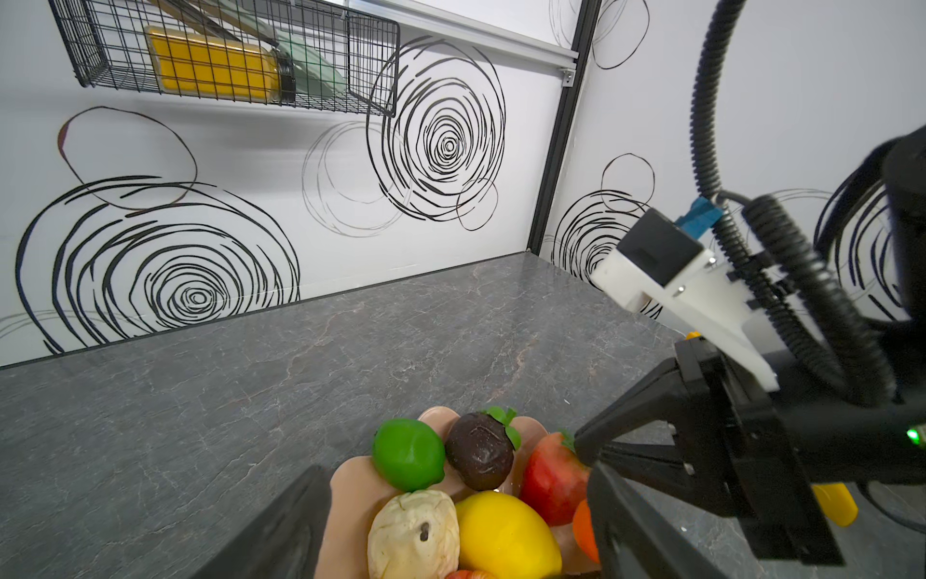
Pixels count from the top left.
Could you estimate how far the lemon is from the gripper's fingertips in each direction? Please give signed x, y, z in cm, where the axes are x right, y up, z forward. 3.6, -11.7, 13.7
